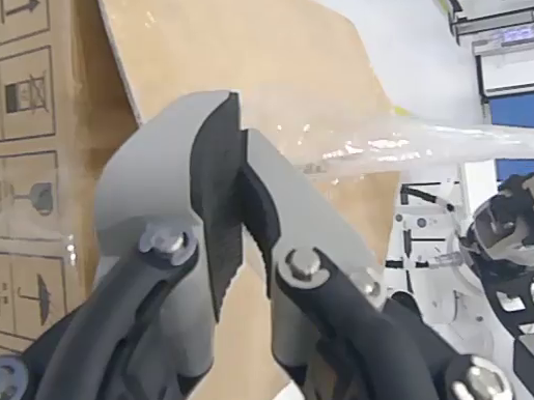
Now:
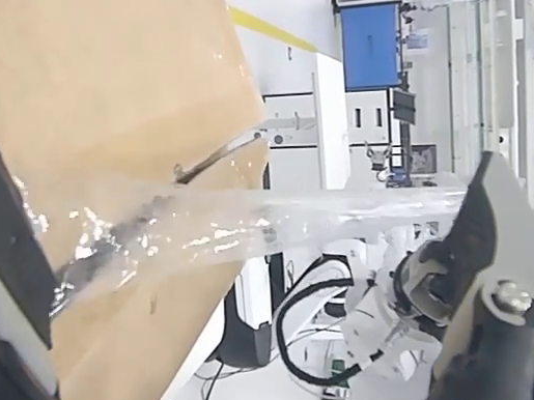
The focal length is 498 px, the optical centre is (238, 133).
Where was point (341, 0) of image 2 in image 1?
[490, 90]
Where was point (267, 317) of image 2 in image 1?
out of view
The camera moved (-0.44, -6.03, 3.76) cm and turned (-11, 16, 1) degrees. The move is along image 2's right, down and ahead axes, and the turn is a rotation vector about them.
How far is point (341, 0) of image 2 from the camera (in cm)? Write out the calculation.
In image 1: (490, 90)
Lens distortion: small
Without the rotation = (490, 90) rotated by (11, -16, -1) degrees = (337, -4)
Disparity in x = 337 - 341 = -4 px, too small to triangulate
Depth ≈ 681.2 cm
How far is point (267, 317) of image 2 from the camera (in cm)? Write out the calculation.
In image 1: out of view, so can't triangulate
Depth ≈ 215.8 cm
